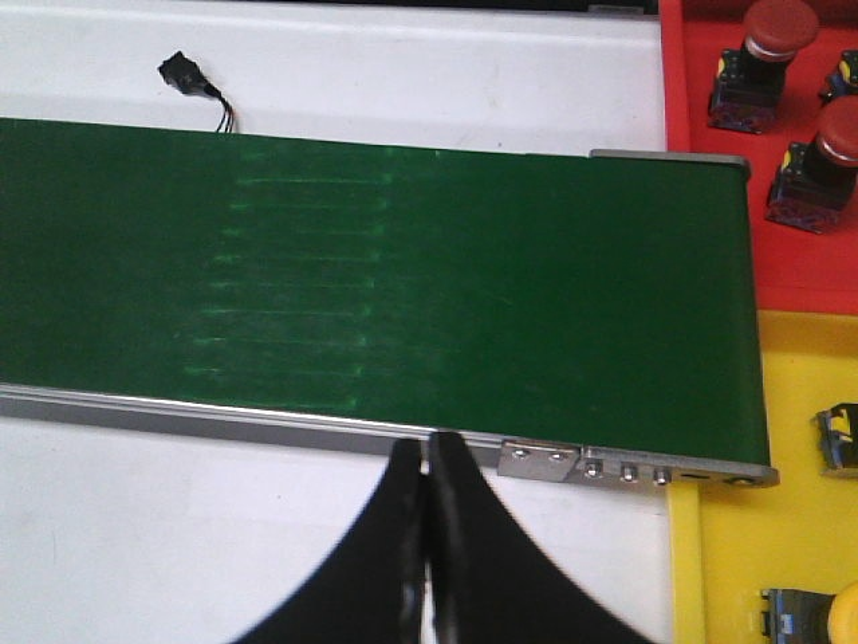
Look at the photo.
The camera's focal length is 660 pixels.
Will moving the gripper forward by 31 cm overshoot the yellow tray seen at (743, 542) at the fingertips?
Yes.
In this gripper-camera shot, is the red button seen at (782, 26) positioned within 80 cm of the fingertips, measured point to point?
Yes.
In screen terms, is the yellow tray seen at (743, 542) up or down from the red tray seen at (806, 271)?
Down.
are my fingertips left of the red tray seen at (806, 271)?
Yes.
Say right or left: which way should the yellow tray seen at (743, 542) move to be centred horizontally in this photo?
Left.
